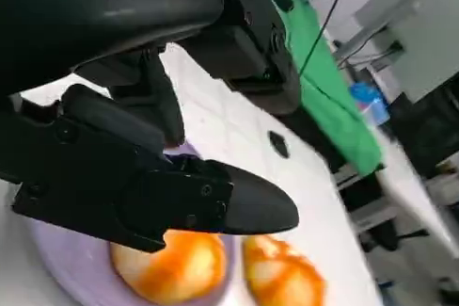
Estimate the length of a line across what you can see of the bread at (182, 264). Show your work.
Physical size ≈ 7.6 cm
Endpoints: (123, 280), (225, 253)
Apparent size = √((225 - 123)² + (280 - 253)²) = 106 px
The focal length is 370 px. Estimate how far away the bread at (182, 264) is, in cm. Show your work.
Depth = focal length × physical size / apparent size = 370 × 7.6 / 106 = 26.5 cm
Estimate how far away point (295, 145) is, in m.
0.714
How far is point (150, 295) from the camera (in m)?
0.248
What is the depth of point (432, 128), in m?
1.774
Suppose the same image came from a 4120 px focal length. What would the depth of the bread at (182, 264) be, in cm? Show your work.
Depth = focal length × physical size / apparent size = 4120 × 7.6 / 106 = 295.4 cm
